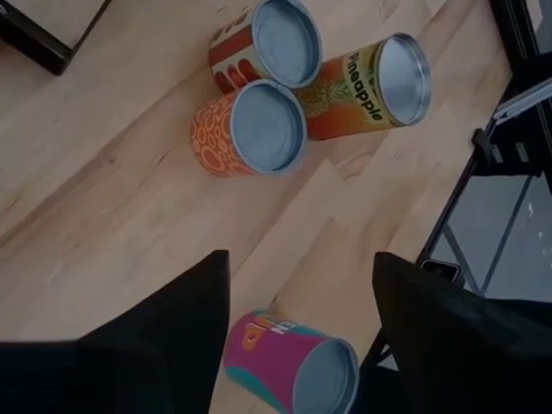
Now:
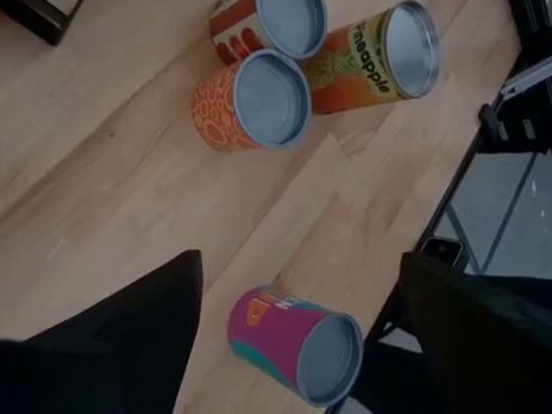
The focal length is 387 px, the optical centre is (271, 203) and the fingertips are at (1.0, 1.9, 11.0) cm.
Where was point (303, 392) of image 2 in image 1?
out of view
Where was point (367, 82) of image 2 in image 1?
[360, 110]
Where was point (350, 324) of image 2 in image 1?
[345, 348]
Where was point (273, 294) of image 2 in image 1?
[268, 318]
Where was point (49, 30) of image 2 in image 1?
[53, 61]
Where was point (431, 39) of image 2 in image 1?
[422, 69]
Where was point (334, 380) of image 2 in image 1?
[330, 406]
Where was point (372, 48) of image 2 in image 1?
[366, 78]
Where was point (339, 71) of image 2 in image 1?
[334, 100]
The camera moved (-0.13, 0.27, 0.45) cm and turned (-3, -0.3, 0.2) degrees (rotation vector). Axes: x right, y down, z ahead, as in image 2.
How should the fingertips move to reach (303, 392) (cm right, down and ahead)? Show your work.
Match in image 1: out of view, so can't triangulate
Depth ≈ 24.6 cm
Right of the camera = (x − centre x) × depth ÷ focal length = (303 − 271) × 24.6 ÷ 387 = 2.0 cm
Down from the camera = (y − centre y) × depth ÷ focal length = (392 − 203) × 24.6 ÷ 387 = 12.0 cm
From the fingertips = (right, down, depth) − fingertips = (2.0, 12.0, 24.6) − (1.0, 1.9, 11.0) = (1.0, 10.1, 13.6) cm
Is that point where the fingertips would close? no
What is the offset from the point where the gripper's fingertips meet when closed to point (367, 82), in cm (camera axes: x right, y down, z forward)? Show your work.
Match in image 1: (360, 110)
Lens distortion: small
Corrected for the turn = (360, 110) rotated by (3, 0.3, -0.2) degrees = (363, 88)
Parallax in y = 88 − 82 = 6 px, too small to triangulate
Depth ≈ 27.9 cm
Right of the camera = (x − centre x) × depth ÷ focal length = (367 − 271) × 27.9 ÷ 387 = 6.9 cm
Down from the camera = (y − centre y) × depth ÷ focal length = (82 − 203) × 27.9 ÷ 387 = -8.7 cm
From the fingertips = (right, down, depth) − fingertips = (6.9, -8.7, 27.9) − (1.0, 1.9, 11.0) = (5.9, -10.6, 16.9) cm
Is that point where the fingertips would close? no
